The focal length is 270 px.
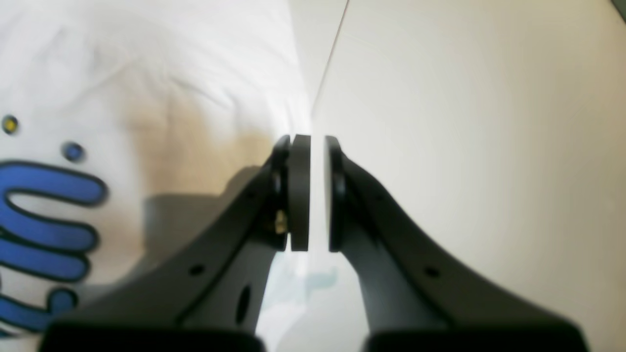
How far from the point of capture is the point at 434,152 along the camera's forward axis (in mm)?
266

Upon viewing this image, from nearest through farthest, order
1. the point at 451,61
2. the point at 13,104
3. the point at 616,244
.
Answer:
the point at 13,104 < the point at 451,61 < the point at 616,244

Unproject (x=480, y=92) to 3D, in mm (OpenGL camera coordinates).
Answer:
(179, 91, -287)

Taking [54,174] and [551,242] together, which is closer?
[54,174]

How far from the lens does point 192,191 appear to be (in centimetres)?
19.1

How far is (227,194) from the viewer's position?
19.9 centimetres

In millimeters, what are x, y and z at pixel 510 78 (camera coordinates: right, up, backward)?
(222, 111, -301)

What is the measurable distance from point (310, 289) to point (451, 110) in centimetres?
22.2

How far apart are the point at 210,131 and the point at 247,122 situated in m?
0.028

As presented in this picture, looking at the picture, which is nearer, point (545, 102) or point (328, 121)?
point (328, 121)

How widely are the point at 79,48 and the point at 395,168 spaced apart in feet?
0.833

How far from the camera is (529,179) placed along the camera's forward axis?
31.3cm

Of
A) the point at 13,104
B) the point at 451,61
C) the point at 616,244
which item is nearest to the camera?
the point at 13,104

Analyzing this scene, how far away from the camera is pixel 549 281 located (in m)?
0.328

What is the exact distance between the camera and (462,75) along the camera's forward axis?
278mm

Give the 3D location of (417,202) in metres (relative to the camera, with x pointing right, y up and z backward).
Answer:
(0.100, -0.025, -0.260)

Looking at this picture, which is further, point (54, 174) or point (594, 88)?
point (594, 88)

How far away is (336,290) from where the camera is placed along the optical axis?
23.5 cm

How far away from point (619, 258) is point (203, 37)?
0.600 m

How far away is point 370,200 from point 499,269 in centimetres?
30.4

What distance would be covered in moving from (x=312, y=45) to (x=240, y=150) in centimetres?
10.7

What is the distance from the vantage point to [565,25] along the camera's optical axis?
332 millimetres

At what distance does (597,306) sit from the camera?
1.193ft
